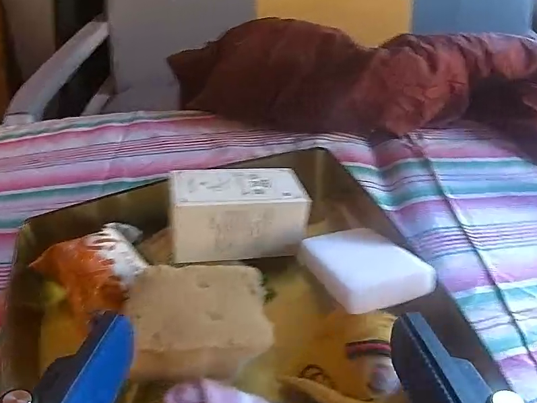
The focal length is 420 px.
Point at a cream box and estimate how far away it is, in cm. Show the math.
Pixel: (238, 222)
Endpoints: (168, 217), (310, 212)
Size in pixels = √((310 − 168)² + (217 − 212)²) = 142 px
Real size ≈ 10.1 cm
Distance from the camera = focal length × real size ÷ size in pixels = 420 × 10.1 ÷ 142 = 29.9 cm
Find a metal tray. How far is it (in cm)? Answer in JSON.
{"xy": [341, 177], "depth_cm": 34.7}
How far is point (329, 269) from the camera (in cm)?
25.5
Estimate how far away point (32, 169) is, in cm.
44.8
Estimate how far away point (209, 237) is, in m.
0.29
